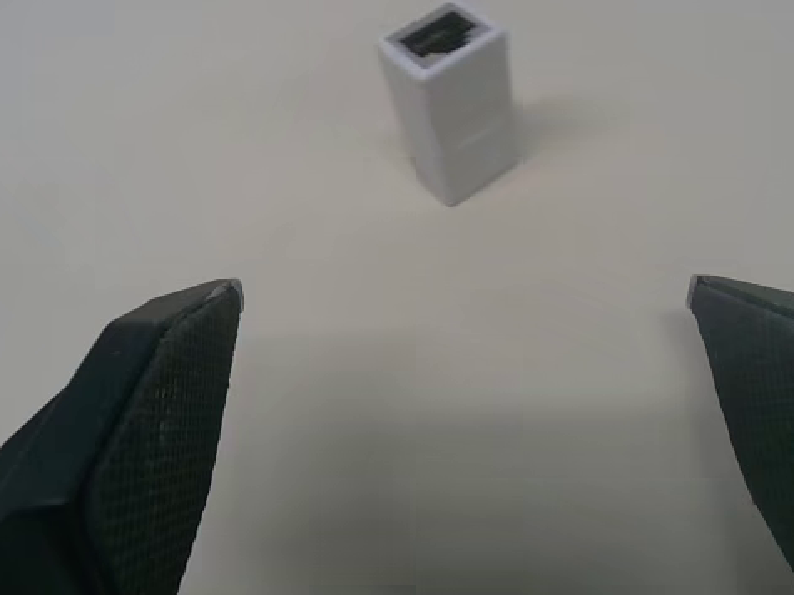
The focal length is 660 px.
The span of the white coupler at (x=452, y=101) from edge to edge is 2.3 centimeters.
